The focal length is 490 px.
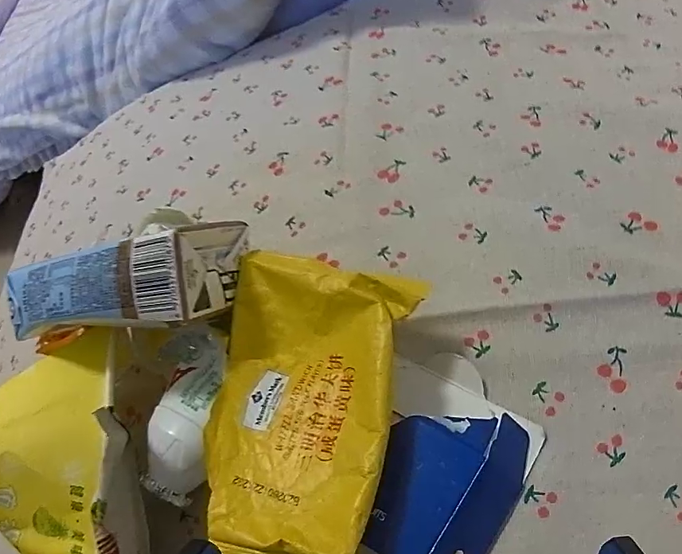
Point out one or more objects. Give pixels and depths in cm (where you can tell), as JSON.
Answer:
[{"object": "checked quilt", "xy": [186, 1]}, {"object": "torn blue box", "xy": [449, 494], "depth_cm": 14.6}, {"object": "small white bottle", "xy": [182, 423], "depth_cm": 18.7}, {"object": "yellow biscuit wrapper", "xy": [298, 423], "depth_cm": 16.1}]

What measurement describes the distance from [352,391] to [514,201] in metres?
0.127

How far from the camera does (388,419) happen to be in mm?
150

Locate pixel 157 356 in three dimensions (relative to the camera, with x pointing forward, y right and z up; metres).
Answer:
(0.219, -0.086, -0.033)

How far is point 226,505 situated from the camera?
5.75 inches

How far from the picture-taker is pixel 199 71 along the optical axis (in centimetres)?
43.5

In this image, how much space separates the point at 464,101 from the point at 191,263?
7.56 inches

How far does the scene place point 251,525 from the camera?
140 mm

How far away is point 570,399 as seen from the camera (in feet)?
0.548

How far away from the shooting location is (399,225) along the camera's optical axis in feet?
0.783

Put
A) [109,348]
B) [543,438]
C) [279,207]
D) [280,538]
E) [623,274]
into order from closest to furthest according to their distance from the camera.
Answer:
[280,538] < [543,438] < [623,274] < [109,348] < [279,207]

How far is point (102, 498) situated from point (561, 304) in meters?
0.207

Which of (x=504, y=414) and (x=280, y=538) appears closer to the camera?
(x=280, y=538)

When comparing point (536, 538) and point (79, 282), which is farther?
point (79, 282)

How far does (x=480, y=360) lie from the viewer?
0.188m

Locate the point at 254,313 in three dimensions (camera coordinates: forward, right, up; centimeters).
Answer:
(18.8, -3.3, -1.3)

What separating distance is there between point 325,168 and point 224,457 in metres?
0.177

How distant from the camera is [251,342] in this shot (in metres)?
0.184
